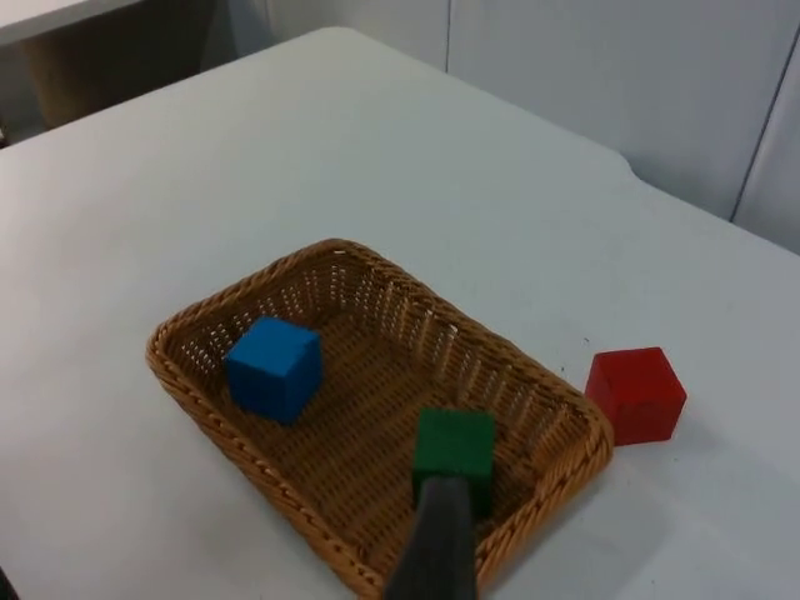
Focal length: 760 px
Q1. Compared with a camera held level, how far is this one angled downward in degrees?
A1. roughly 42 deg

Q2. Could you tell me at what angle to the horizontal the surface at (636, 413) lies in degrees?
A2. roughly 89 deg

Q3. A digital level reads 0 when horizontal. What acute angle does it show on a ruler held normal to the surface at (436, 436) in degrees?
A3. roughly 88 deg

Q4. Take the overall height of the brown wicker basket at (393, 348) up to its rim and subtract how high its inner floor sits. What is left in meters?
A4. roughly 0.055 metres

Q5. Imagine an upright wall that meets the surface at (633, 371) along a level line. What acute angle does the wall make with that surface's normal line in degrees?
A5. roughly 2 deg

